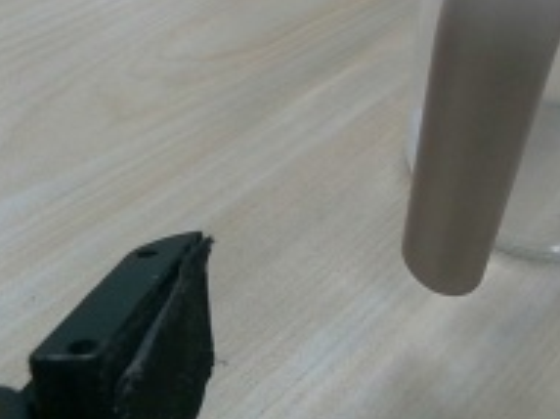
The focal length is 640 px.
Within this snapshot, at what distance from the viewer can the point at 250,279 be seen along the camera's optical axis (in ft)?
0.52

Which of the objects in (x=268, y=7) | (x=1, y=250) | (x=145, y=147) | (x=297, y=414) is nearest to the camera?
(x=297, y=414)

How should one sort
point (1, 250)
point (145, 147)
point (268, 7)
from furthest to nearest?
1. point (268, 7)
2. point (145, 147)
3. point (1, 250)

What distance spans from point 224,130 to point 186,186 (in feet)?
0.08

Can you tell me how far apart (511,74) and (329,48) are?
13.8 centimetres

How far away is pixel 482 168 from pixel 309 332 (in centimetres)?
6.2

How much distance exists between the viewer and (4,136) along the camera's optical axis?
0.20m

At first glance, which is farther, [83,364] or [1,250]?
[1,250]

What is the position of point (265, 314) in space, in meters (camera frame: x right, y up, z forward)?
(-0.003, -0.025, 0.150)

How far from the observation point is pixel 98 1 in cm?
24.8

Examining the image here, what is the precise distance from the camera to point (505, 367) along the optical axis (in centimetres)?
13.5

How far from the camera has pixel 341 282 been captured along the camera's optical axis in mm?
154

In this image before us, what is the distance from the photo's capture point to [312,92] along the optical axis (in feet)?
0.67

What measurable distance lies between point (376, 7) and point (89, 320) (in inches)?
7.79

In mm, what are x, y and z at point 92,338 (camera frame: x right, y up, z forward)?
(-19, -13, 67)

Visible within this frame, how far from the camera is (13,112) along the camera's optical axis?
8.08 inches

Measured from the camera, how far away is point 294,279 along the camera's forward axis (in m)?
0.16

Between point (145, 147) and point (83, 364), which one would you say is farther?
point (145, 147)

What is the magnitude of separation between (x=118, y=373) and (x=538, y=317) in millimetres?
109

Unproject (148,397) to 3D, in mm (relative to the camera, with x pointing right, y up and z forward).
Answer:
(-14, -21, 72)

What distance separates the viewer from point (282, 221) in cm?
16.9

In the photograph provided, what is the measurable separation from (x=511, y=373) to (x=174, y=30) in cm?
16.5

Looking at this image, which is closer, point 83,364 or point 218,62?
point 83,364
